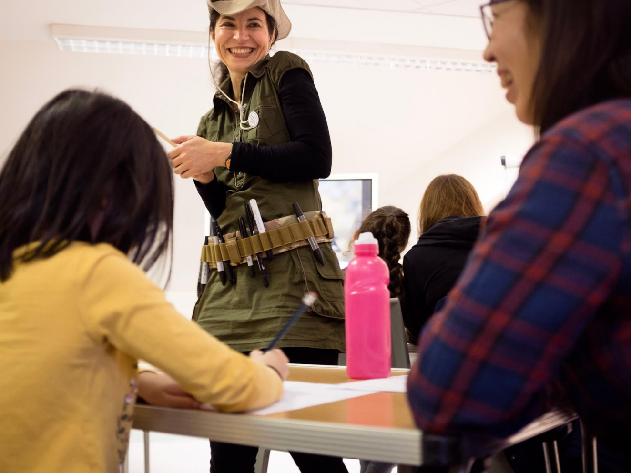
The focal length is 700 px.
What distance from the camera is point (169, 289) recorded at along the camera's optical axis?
4.59 meters

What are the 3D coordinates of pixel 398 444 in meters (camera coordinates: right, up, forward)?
(0.08, -0.19, 0.64)

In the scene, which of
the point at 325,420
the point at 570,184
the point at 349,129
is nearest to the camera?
the point at 570,184

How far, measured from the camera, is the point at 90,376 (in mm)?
754

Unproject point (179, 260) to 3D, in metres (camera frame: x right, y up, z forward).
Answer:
(-0.93, -0.17, 4.77)

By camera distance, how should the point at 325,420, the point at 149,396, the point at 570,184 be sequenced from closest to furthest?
the point at 570,184 → the point at 325,420 → the point at 149,396

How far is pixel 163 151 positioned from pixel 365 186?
3730 mm

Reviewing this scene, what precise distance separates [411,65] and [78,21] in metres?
2.10

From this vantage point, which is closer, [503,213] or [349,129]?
[503,213]

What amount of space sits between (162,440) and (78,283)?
339cm

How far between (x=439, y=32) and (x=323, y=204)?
51.4 inches

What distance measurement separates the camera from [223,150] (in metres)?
1.44

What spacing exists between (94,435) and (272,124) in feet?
3.09

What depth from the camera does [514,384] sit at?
1.90 feet

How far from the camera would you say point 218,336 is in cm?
143

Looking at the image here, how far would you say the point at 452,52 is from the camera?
4.53 meters

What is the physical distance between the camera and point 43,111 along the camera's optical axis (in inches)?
34.8

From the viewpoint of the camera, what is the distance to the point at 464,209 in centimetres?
292

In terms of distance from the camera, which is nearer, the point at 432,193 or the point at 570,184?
the point at 570,184

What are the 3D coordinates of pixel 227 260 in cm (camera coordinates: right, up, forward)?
(-19, -5, 149)

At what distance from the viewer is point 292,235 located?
1.47m

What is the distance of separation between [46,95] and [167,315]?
4.18 meters

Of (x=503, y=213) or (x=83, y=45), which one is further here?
(x=83, y=45)
